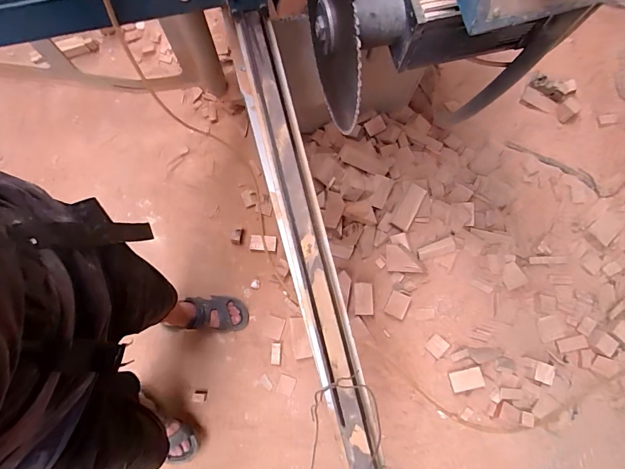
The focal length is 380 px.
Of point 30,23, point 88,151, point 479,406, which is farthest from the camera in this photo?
point 88,151

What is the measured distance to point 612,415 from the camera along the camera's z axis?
1.19 meters

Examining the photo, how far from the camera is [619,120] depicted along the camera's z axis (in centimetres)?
138.5

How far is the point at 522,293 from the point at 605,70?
902 millimetres

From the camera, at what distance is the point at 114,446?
602 mm

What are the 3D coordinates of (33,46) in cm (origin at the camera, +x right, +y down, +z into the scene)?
(-71.9, -48.3, 99.1)

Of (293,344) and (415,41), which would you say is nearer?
(415,41)

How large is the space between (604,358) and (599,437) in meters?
0.24

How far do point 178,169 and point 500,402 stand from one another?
4.289 ft

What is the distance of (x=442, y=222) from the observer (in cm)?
121.2

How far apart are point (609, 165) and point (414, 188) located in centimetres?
76.6

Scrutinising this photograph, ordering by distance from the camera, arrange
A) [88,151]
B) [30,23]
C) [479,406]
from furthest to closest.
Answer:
[88,151] > [479,406] > [30,23]

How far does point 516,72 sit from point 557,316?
86.5cm

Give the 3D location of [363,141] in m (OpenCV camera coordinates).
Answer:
(0.171, -0.311, 1.286)

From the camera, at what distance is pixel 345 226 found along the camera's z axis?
120.9 cm

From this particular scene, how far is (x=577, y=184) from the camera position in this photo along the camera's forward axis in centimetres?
136.9

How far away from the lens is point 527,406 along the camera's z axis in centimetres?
115.7

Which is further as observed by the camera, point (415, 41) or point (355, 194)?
point (355, 194)

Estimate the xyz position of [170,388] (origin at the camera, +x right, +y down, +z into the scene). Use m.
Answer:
(-0.451, 0.490, 1.220)

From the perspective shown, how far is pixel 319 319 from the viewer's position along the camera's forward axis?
1.886ft

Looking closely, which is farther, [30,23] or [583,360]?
[583,360]

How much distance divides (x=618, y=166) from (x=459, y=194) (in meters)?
0.62

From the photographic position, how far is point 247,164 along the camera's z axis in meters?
1.34
